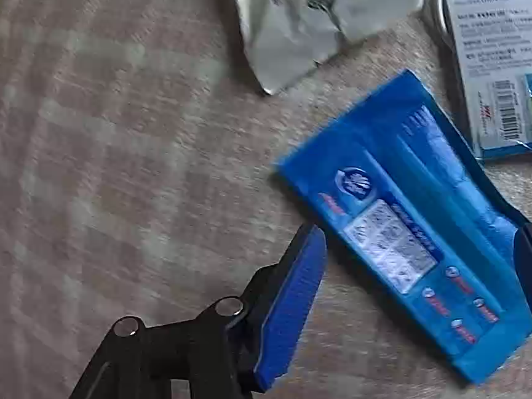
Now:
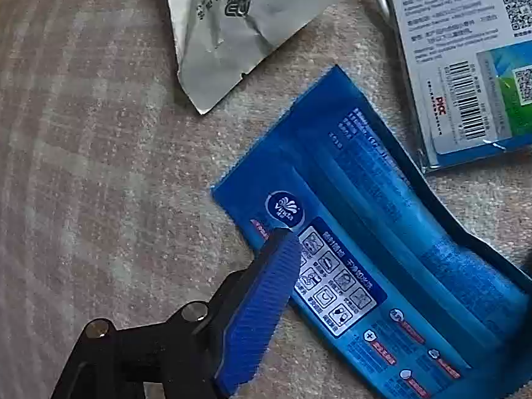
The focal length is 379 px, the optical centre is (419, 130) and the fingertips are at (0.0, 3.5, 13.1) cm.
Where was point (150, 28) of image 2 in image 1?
[200, 0]
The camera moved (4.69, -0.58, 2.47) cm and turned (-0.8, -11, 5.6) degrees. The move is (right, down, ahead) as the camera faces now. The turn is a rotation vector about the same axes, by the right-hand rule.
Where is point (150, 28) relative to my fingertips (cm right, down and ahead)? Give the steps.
In image 1: (200, 0)
Lens distortion: too large to triangulate
Depth ≈ 13.6 cm
Right of the camera ≈ -12.2 cm
Down from the camera ≈ -4.7 cm
From the fingertips = (right, down, depth) − fingertips = (-12.2, -4.7, 13.6) − (0.0, 3.5, 13.1) = (-12.2, -8.2, 0.5) cm
Would closing now pinch that exact spot? no
